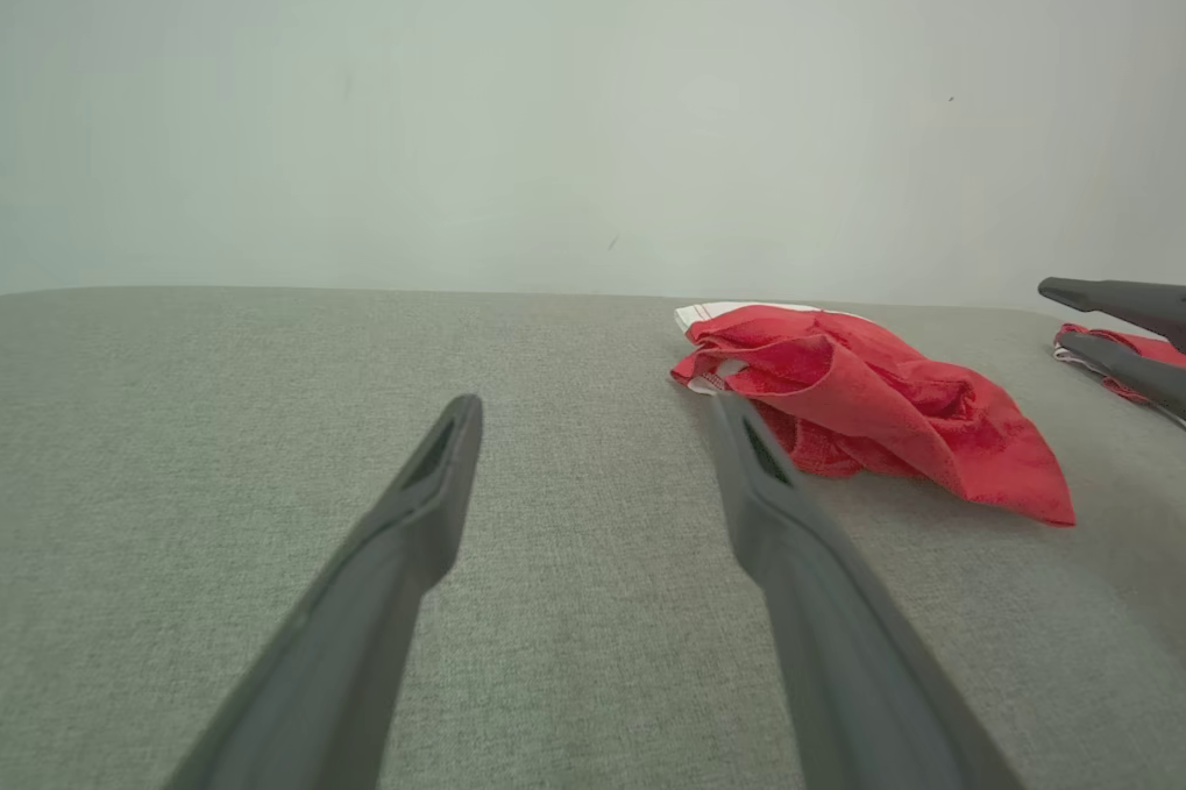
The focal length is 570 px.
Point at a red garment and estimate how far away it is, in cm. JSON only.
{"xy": [881, 410], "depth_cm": 23.0}
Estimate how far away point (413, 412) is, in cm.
27.2
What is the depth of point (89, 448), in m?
0.233
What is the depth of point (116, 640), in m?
0.166
